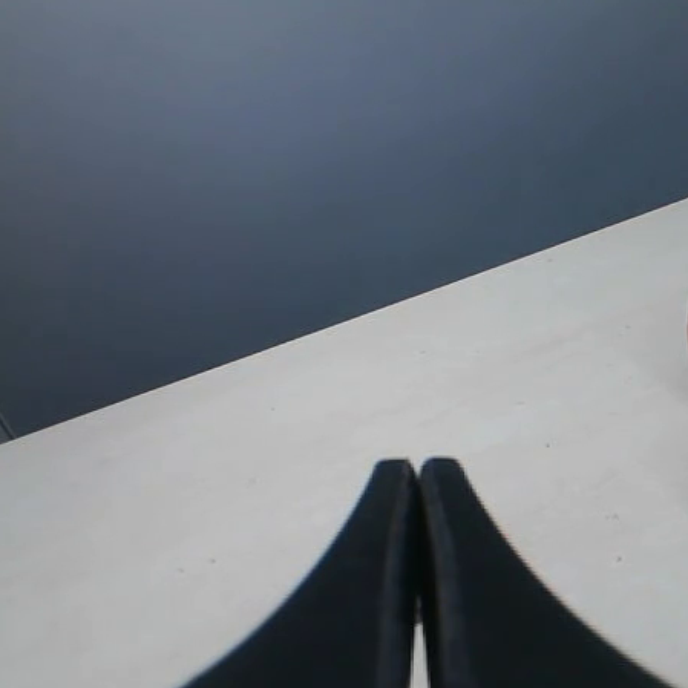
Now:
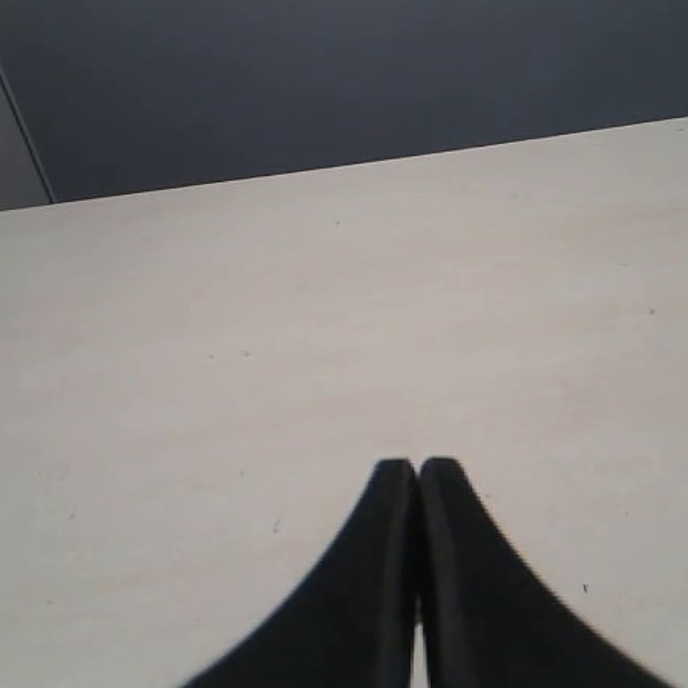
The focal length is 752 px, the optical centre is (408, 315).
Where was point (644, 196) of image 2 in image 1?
[529, 333]
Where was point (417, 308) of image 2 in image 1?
[355, 480]
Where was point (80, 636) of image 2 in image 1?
out of view
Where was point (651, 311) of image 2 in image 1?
[547, 444]
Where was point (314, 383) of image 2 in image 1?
[277, 573]
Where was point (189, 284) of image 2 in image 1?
[151, 496]
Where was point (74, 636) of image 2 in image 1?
out of view
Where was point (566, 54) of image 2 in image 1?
[447, 199]
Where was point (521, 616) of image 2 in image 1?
on the gripper
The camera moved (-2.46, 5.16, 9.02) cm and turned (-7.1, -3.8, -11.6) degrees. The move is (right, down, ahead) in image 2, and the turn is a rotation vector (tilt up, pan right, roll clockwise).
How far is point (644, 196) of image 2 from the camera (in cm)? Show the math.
In image 1: (529, 333)
Lens distortion: small
Corrected for the turn = (529, 333) rotated by (7.1, 3.8, 11.6) degrees = (584, 269)
Parallax in y = 269 − 196 = 73 px
Pixels from centre = 269 − 315 = -46 px
Depth = (focal length × move down − pixels from centre × move ahead) / parallax = (752 × 5.16 − (-46) × 9.02) / 73 = (3880.32 − (-414.92)) / 73 = 4295.24 / 73 = 58.8 cm
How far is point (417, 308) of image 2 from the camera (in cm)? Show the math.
In image 1: (355, 480)
Lens distortion: small
Corrected for the turn = (355, 480) rotated by (7.1, 3.8, 11.6) degrees = (383, 376)
Parallax in y = 376 − 308 = 68 px
Pixels from centre = 376 − 315 = 61 px
Depth = (focal length × move down − pixels from centre × move ahead) / parallax = (752 × 5.16 − 61 × 9.02) / 68 = (3880.32 − 550.22) / 68 = 3330.1 / 68 = 49.0 cm
